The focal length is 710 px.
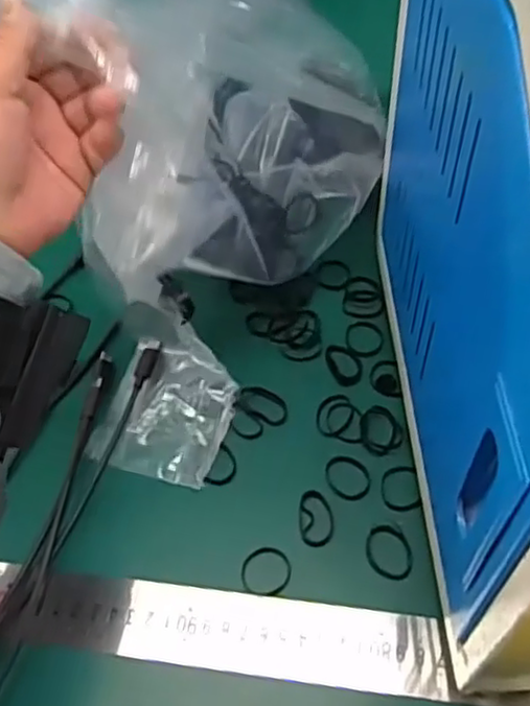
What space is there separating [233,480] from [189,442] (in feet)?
0.120

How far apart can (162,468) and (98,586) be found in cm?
7.3

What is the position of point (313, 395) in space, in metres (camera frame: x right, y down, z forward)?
(0.031, 0.027, 0.448)

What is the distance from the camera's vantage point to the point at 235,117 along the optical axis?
515mm

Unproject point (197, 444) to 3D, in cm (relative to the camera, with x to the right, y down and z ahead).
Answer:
(-4.1, 5.5, 43.0)

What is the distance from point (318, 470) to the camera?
16.47 inches

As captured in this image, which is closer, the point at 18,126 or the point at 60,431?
the point at 18,126

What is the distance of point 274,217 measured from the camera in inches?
18.84

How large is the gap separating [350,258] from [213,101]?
0.500 ft

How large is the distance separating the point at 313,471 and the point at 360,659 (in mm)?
103

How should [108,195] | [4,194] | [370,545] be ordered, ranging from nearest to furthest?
[4,194] < [370,545] < [108,195]

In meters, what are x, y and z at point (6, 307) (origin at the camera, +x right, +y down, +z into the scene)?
(-0.110, -0.020, 0.304)

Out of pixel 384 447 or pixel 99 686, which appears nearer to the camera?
pixel 99 686

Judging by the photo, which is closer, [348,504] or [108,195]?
[348,504]

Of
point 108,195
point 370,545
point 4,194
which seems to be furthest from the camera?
point 108,195

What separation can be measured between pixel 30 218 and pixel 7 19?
0.083 meters

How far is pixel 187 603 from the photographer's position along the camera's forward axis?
38.2cm

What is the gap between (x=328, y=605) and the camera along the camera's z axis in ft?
1.237

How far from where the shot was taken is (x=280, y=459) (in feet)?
1.388

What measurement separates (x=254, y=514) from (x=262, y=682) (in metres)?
0.085

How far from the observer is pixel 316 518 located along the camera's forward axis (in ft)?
1.317

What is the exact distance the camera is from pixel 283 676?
360mm

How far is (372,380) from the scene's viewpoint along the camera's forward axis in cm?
45.4
